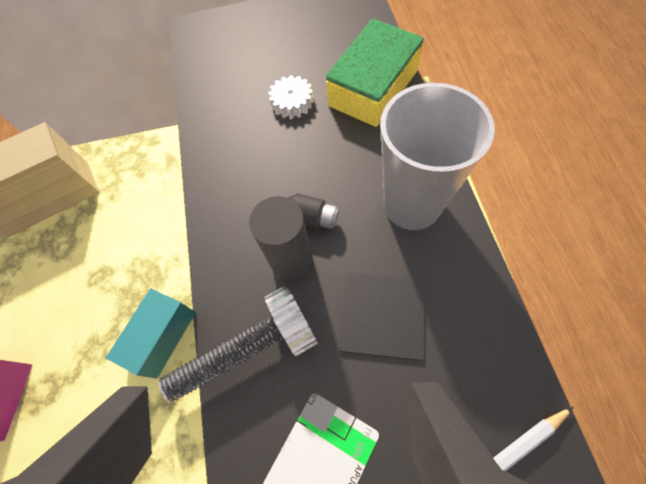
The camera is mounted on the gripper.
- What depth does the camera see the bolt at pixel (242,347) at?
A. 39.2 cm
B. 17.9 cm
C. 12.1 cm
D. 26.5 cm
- D
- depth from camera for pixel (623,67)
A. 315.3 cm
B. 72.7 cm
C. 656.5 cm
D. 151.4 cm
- D
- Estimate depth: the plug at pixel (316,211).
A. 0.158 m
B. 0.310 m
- B
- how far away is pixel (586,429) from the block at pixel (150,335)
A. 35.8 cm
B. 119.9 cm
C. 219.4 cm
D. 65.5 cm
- B
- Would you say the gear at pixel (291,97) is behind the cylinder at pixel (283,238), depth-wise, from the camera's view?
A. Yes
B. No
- A
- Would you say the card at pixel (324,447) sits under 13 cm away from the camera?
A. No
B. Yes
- A
